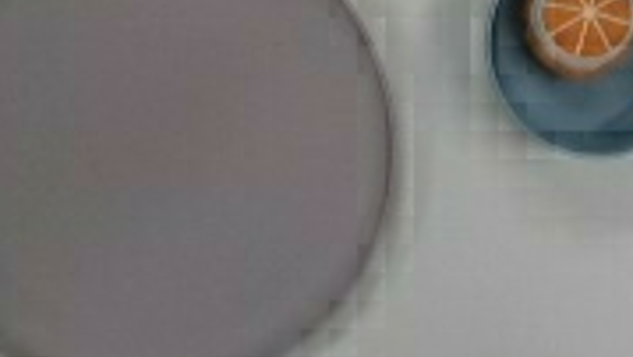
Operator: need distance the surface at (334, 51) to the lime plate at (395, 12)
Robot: Not in this picture.
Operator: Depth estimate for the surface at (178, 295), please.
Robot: 52.5 cm.
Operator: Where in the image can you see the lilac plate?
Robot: (136, 129)
